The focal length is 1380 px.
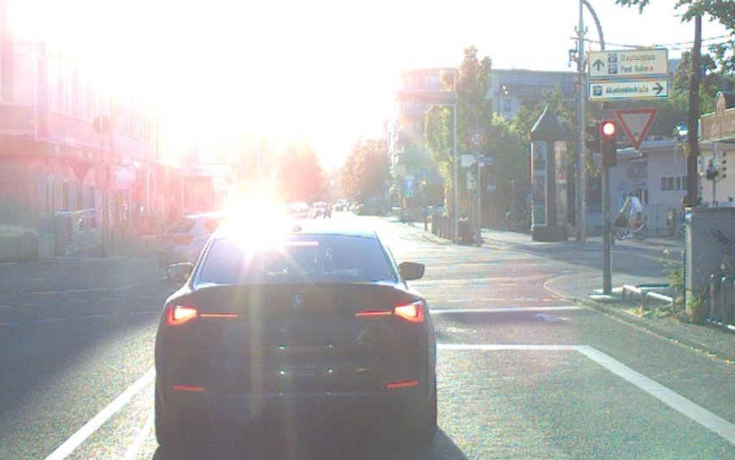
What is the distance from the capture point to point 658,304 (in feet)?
72.3

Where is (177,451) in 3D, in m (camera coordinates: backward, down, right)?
(-8.94, 1.35, -1.21)

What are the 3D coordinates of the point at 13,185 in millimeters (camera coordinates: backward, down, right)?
(-46150, -1406, -11588)

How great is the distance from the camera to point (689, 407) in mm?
10937

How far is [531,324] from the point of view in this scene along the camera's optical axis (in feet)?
61.8

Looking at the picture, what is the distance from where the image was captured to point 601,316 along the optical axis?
66.8ft

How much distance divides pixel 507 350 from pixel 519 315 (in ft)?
16.5

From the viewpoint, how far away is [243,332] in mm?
8402

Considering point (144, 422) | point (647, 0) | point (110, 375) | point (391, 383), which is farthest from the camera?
point (647, 0)

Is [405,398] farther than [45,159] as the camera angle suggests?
No

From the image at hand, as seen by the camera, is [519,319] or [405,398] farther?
[519,319]

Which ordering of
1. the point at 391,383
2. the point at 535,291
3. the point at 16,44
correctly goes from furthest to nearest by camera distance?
1. the point at 16,44
2. the point at 535,291
3. the point at 391,383

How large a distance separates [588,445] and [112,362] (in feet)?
22.6

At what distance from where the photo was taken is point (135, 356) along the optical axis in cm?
1526

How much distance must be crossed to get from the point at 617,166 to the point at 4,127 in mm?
35783

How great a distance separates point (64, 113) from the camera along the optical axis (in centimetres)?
5092

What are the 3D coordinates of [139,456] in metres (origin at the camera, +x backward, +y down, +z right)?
(-8.84, 1.36, -1.43)

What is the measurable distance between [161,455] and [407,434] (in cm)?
163

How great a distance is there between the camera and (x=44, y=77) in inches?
1817

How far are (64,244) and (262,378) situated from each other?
42.4 meters

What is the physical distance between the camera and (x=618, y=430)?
31.8 ft

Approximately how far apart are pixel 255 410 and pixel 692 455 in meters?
2.80

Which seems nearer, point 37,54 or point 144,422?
point 144,422
